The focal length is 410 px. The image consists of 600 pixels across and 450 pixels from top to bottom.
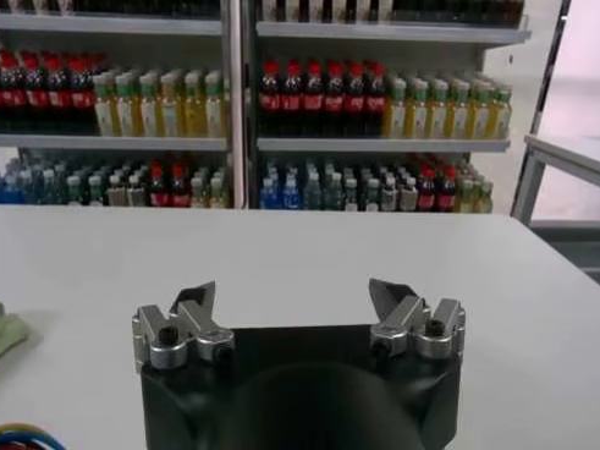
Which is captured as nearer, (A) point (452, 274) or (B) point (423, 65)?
(A) point (452, 274)

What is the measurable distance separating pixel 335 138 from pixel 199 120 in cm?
46.6

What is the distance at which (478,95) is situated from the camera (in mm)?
1376

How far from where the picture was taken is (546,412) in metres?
0.291

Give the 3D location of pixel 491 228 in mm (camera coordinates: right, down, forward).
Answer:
(281, 5, 590)

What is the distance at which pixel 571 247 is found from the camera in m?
2.236

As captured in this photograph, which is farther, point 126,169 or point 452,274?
point 126,169

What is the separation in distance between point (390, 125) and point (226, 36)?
606 millimetres

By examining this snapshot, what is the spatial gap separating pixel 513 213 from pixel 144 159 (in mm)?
1386

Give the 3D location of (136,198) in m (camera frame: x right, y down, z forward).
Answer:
(-0.587, -0.094, 1.455)

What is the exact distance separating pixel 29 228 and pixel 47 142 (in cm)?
97.7

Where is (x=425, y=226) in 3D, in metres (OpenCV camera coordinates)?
(0.182, 0.003, 0.585)

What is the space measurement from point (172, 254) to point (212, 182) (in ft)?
3.262

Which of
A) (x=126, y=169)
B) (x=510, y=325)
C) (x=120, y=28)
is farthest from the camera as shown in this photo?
(x=126, y=169)

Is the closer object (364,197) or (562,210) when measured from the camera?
(364,197)

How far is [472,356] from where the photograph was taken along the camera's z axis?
1.126 ft

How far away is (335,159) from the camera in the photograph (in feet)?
5.379

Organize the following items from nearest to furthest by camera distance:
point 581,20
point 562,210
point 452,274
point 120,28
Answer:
point 452,274, point 120,28, point 581,20, point 562,210

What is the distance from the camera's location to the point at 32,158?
64.24 inches

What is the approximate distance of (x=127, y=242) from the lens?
51.0cm

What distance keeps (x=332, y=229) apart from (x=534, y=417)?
1.089ft

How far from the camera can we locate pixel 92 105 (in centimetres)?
135.3

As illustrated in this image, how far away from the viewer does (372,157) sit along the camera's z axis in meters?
1.664
